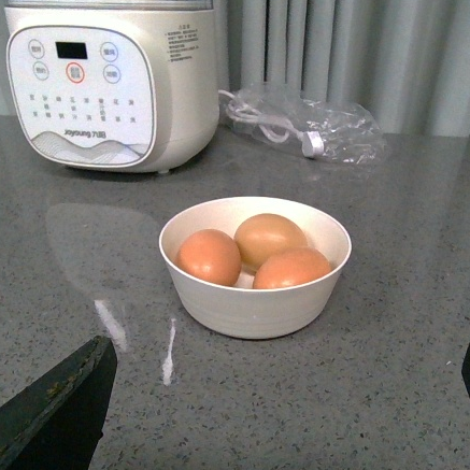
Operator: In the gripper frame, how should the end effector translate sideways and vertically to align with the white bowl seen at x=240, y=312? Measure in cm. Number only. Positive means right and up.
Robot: -1.2, -7.4
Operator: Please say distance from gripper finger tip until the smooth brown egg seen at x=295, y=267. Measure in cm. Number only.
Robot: 14.8
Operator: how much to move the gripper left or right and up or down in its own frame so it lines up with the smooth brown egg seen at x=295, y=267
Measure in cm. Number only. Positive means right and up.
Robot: 1.9, -6.0
